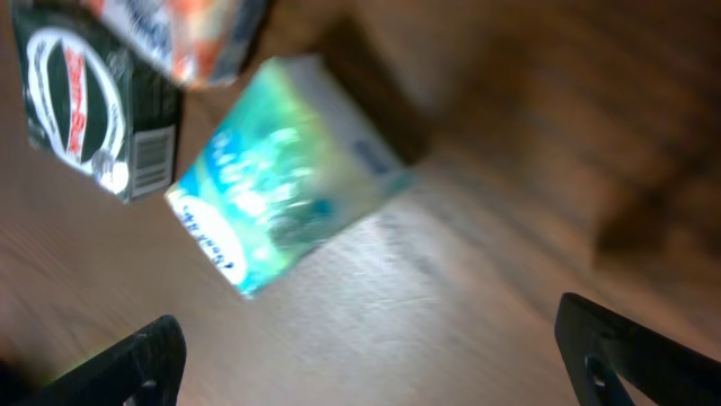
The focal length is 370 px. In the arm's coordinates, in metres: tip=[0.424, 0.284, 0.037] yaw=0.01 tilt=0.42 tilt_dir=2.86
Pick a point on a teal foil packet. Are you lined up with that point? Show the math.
Teal foil packet: at (296, 169)
Spot straight below the gripper: (405, 262)
Offset right in the image ≈ -0.023 m
Offset up in the image ≈ 0.039 m
Image right, in the arm's axes = (cos(yaw), sin(yaw)) = (cos(0.01), sin(0.01)) = (1.000, 0.010)
Image up, in the arm's axes = (-sin(yaw), cos(yaw)) = (-0.010, 1.000)
Move = offset right × image right + offset up × image up = -0.023 × (1.000, 0.010) + 0.039 × (-0.010, 1.000) = (-0.023, 0.039) m
Target = tip + move = (0.424, 0.284) + (-0.023, 0.039) = (0.401, 0.323) m
Distance to move = √((-0.023)² + 0.039²) = 0.045 m
Lined up (within 0.02 m)? 0.045 ≥ 0.02, so no
